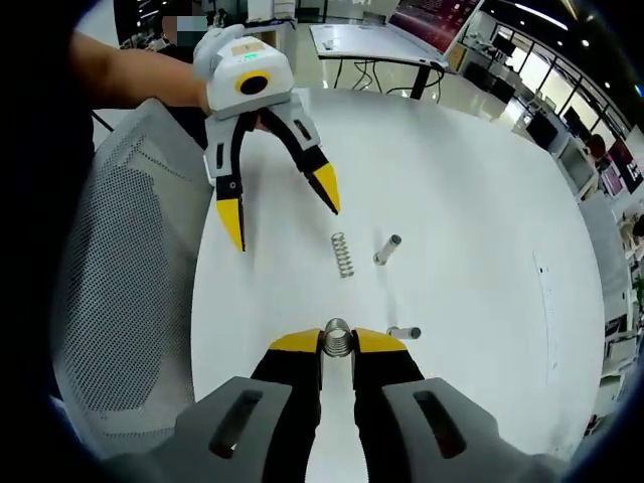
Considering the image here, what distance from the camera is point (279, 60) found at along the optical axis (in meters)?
0.120

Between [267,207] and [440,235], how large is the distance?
24.1 centimetres

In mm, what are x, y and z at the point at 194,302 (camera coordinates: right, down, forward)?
(-163, 78, 211)

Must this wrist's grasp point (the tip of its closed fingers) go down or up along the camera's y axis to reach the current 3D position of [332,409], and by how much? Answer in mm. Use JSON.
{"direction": "down", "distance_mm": 119}

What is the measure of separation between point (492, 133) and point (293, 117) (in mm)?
618

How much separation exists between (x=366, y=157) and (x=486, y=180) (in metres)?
0.260

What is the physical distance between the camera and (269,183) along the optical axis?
29.0 centimetres

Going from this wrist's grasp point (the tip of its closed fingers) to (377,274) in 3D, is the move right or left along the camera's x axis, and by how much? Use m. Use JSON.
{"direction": "right", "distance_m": 0.052}

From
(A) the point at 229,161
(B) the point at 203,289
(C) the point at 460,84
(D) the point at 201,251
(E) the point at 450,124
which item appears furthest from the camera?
(C) the point at 460,84

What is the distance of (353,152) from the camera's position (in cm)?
33.0

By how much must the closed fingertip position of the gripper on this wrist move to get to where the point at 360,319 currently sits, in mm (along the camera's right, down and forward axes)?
(29, 27, 94)

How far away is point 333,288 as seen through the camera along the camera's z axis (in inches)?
9.16

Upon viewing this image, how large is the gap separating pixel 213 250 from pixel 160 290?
9.3 centimetres

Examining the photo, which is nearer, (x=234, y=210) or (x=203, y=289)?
(x=234, y=210)

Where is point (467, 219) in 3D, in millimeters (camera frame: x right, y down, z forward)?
(219, -29, 290)

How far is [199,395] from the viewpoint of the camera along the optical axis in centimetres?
16.1

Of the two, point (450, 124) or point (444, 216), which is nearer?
point (444, 216)

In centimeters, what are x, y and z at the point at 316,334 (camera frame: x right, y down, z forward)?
(-0.7, 5.1, 10.4)

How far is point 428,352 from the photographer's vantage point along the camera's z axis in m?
0.204

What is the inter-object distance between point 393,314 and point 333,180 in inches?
6.24

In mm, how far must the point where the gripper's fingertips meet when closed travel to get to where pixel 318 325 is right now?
95

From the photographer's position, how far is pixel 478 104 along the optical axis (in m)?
2.408

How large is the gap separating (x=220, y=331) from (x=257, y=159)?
10.05 inches

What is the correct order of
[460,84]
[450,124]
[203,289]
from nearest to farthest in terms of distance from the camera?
1. [203,289]
2. [450,124]
3. [460,84]

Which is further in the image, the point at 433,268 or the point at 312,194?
the point at 312,194

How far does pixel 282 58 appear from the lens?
0.120 metres

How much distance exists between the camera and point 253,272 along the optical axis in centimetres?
23.4
